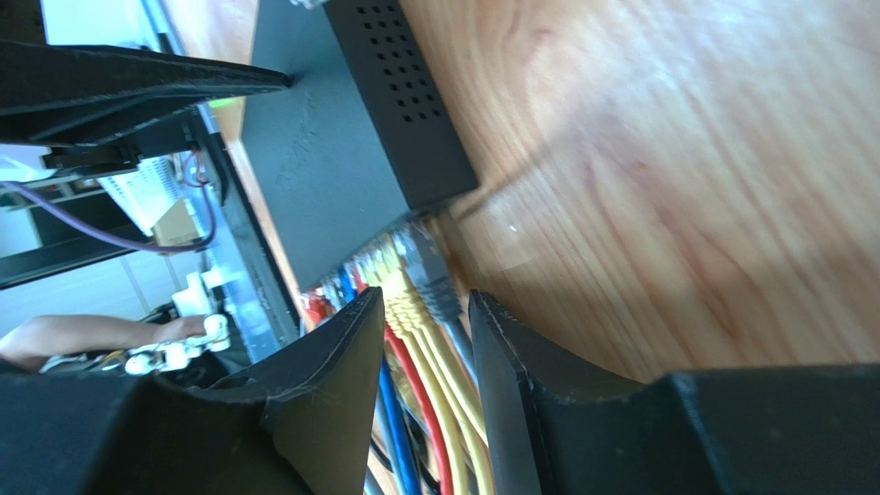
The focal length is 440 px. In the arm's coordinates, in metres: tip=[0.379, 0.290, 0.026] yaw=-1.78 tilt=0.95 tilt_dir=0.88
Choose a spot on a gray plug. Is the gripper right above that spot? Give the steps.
Gray plug: at (427, 271)
Spot straight below the gripper: (432, 297)
Gap right in the image ~ 0.000 m
Gap up in the image ~ 0.011 m
Image right, in the arm's axes = (cos(yaw), sin(yaw)) = (cos(-1.78), sin(-1.78)) = (-0.208, -0.978)
Image up, in the arm's axes = (-sin(yaw), cos(yaw)) = (0.978, -0.208)
Move = gap right * image right + gap up * image up = 0.000 * (-0.208, -0.978) + 0.011 * (0.978, -0.208) = (0.011, -0.002) m
Goal = tip + move = (0.379, 0.290) + (0.011, -0.002) = (0.390, 0.288) m
Distance to move = sqrt(0.011**2 + (-0.002)**2) = 0.011 m
Lined up (within 0.02 m)? 0.011 < 0.02, so yes
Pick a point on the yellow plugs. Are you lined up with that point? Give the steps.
Yellow plugs: at (397, 271)
Spot straight below the gripper: (432, 297)
Gap right in the image ~ -0.015 m
Gap up in the image ~ 0.005 m
Image right, in the arm's axes = (cos(yaw), sin(yaw)) = (cos(-1.78), sin(-1.78)) = (-0.208, -0.978)
Image up, in the arm's axes = (-sin(yaw), cos(yaw)) = (0.978, -0.208)
Move = gap right * image right + gap up * image up = -0.015 * (-0.208, -0.978) + 0.005 * (0.978, -0.208) = (0.008, 0.014) m
Goal = tip + move = (0.379, 0.290) + (0.008, 0.014) = (0.387, 0.304) m
Distance to move = sqrt(0.008**2 + 0.014**2) = 0.016 m
Lined up (within 0.02 m)? 0.016 < 0.02, so yes
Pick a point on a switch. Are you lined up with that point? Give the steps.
Switch: at (310, 155)
Spot straight below the gripper: (432, 297)
Gap right in the image ~ -0.059 m
Gap up in the image ~ 0.038 m
Image right, in the arm's axes = (cos(yaw), sin(yaw)) = (cos(-1.78), sin(-1.78)) = (-0.208, -0.978)
Image up, in the arm's axes = (-sin(yaw), cos(yaw)) = (0.978, -0.208)
Move = gap right * image right + gap up * image up = -0.059 * (-0.208, -0.978) + 0.038 * (0.978, -0.208) = (0.049, 0.050) m
Goal = tip + move = (0.379, 0.290) + (0.049, 0.050) = (0.428, 0.340) m
Distance to move = sqrt(0.049**2 + 0.050**2) = 0.070 m
Lined up (within 0.02 m)? 0.070 >= 0.02, so no
